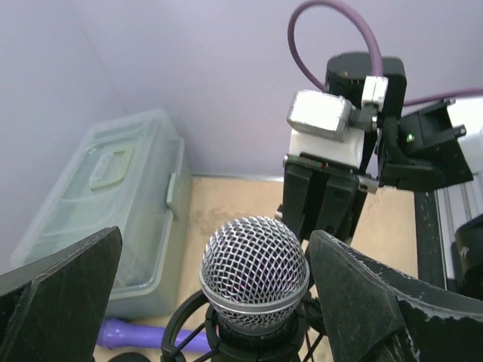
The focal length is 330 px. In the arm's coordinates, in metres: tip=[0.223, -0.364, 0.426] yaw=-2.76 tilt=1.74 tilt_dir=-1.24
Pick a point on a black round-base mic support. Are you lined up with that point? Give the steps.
Black round-base mic support: at (247, 346)
Going straight down, the gripper lands at: (217, 242)
Error right in the picture ≈ 0.002 m
Error up in the picture ≈ -0.027 m
Picture right, in the arm's axes = (cos(yaw), sin(yaw)) = (cos(-2.76), sin(-2.76)) = (-0.928, -0.372)
Picture up, in the arm's axes = (-sin(yaw), cos(yaw)) = (0.372, -0.928)
Move = error right × picture right + error up × picture up = 0.002 × (-0.928, -0.372) + (-0.027) × (0.372, -0.928) = (-0.012, 0.024) m
New position = tip + move = (0.223, -0.364) + (-0.012, 0.024) = (0.211, -0.340) m
Length of the move = √((-0.012)² + 0.024²) = 0.027 m
Lined up (within 0.02 m)? 0.027 ≥ 0.02, so no
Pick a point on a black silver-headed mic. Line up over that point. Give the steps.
Black silver-headed mic: at (253, 269)
Going straight down, the gripper lands at: (217, 242)
Error right in the picture ≈ 0.016 m
Error up in the picture ≈ -0.015 m
Picture right, in the arm's axes = (cos(yaw), sin(yaw)) = (cos(-2.76), sin(-2.76)) = (-0.928, -0.372)
Picture up, in the arm's axes = (-sin(yaw), cos(yaw)) = (0.372, -0.928)
Move = error right × picture right + error up × picture up = 0.016 × (-0.928, -0.372) + (-0.015) × (0.372, -0.928) = (-0.020, 0.008) m
New position = tip + move = (0.223, -0.364) + (-0.020, 0.008) = (0.203, -0.356) m
Length of the move = √((-0.020)² + 0.008²) = 0.022 m
Lined up before moving (within 0.02 m)? 0.022 ≥ 0.02, so no
